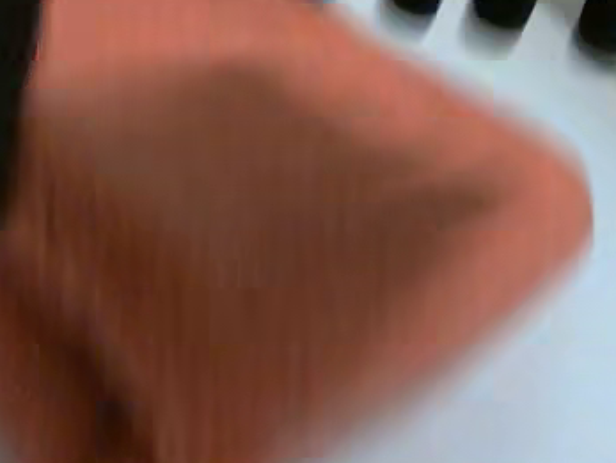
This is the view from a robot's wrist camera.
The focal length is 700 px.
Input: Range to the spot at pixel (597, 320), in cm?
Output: 28.9 cm
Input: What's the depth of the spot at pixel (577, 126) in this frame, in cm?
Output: 46.5 cm
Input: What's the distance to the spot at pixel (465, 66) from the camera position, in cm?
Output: 42.1 cm
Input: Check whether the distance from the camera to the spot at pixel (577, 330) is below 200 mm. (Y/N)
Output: N
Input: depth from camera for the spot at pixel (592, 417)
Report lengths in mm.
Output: 243 mm
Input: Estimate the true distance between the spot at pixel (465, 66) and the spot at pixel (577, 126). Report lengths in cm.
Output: 10.1 cm
